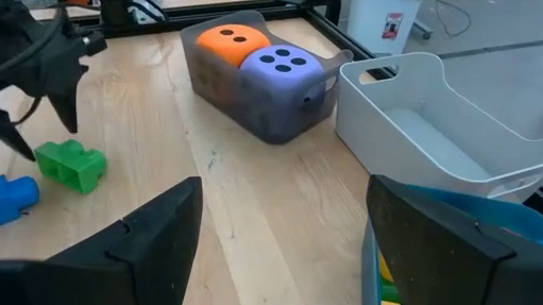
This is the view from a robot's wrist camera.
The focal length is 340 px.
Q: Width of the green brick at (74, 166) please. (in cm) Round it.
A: About 5 centimetres
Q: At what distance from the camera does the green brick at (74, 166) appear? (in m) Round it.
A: About 0.32 metres
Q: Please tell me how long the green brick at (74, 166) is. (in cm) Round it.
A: About 7 centimetres
